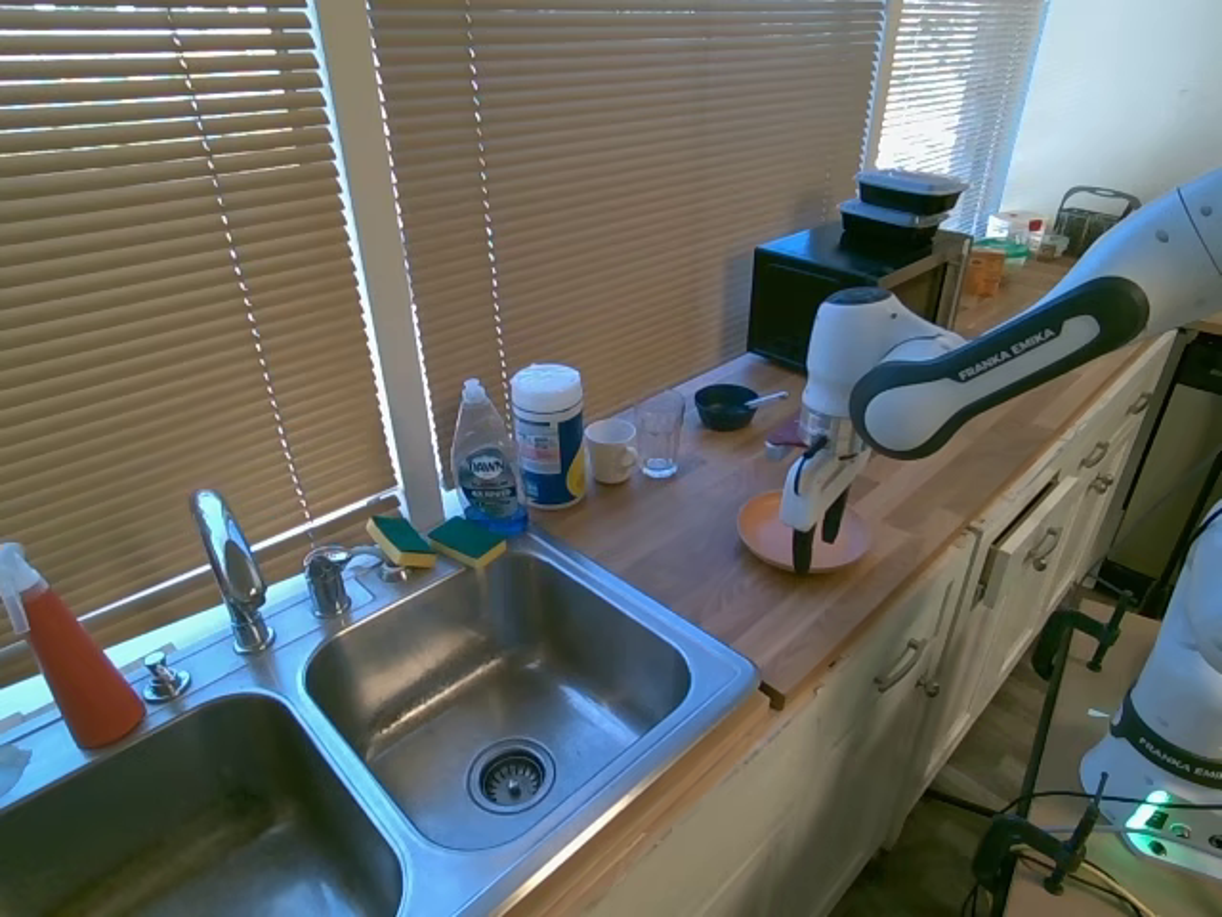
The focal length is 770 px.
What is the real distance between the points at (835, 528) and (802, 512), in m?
0.17
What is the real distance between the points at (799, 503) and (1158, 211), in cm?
41.8
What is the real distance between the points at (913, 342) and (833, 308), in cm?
8.9
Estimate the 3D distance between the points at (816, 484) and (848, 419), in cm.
8.1
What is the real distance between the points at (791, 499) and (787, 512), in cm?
1.8
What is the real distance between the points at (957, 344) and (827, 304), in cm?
13.8
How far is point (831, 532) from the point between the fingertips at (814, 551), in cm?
4.2
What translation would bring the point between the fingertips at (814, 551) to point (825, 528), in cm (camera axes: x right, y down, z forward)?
2.1, -2.8, 2.4
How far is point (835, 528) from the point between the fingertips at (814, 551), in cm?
4.5
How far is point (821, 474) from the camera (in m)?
0.86
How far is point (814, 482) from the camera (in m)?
0.85
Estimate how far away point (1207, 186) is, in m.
0.61
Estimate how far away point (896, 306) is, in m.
0.81
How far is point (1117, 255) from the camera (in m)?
0.64
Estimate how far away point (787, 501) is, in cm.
87.2
